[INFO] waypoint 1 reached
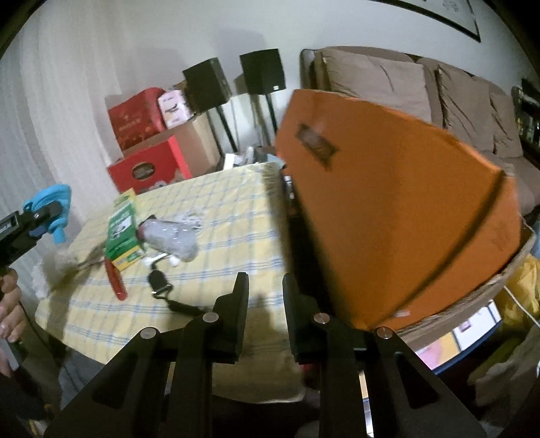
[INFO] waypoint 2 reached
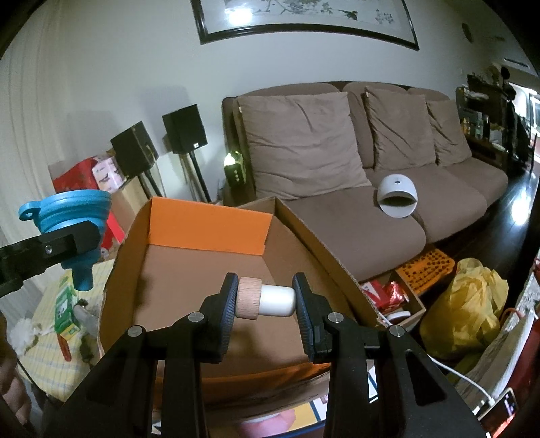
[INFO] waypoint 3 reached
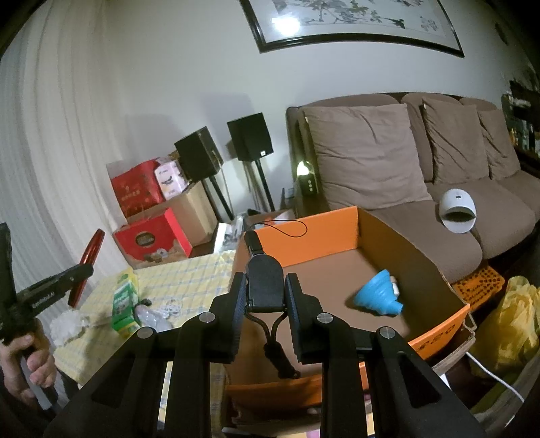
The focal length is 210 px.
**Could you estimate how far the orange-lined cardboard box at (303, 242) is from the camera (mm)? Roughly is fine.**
402

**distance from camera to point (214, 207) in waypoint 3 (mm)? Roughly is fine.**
1181

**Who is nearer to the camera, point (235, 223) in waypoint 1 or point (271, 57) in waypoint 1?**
point (235, 223) in waypoint 1

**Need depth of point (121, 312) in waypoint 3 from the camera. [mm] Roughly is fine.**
322

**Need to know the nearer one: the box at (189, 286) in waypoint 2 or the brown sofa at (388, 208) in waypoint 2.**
box

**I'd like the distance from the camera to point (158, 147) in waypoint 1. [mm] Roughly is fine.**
674

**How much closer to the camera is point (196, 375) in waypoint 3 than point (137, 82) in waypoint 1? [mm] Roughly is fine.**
791

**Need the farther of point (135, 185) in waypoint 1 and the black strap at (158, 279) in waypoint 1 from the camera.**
point (135, 185) in waypoint 1

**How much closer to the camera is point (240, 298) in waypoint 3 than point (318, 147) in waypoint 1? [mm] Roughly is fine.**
56

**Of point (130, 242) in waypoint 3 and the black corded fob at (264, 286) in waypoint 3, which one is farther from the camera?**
point (130, 242) in waypoint 3

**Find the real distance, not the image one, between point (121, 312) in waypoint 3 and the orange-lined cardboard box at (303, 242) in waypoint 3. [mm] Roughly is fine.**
403

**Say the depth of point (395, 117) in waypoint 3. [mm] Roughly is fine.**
765

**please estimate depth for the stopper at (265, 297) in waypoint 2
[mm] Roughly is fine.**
103

